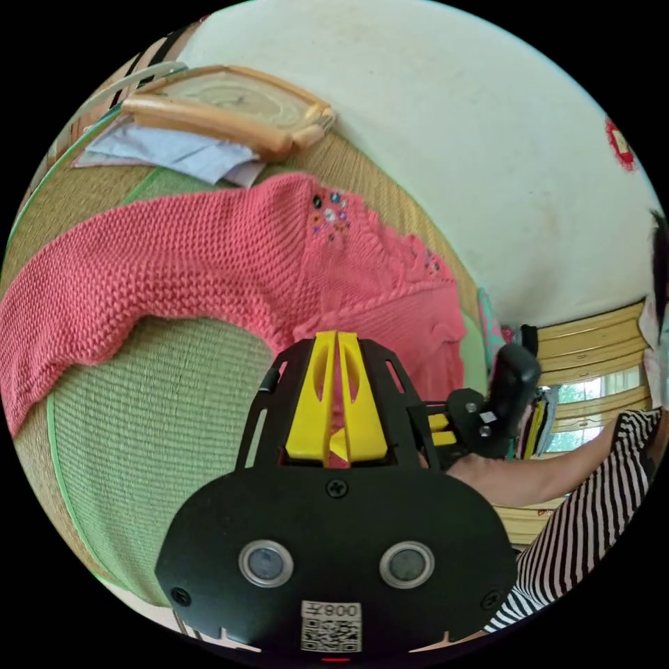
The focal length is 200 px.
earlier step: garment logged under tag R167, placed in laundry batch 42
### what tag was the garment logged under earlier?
tag R167

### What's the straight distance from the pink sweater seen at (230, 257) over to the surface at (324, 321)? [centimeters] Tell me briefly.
Looks like 11.6 centimeters.

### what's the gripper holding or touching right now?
its yellow jaws are at the pink knitted garment, but it's hard to tell if they're gripping it.

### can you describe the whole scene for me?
a pink knitted garment with colorful decorations is spread out on a green and tan woven mat, with a black and yellow gripper in front of it. behind it are a wooden-framed object and some papers or cloth next to a pale wall. on the right, someone in a black and white striped garment is reaching in near a black handle.

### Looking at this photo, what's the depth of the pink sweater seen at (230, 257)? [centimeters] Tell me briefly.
It's about 16.1 centimeters away.

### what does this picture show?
a fisheye view of a black and yellow gripper over a pink knitted garment laid on a woven mat, with a person off to the right.

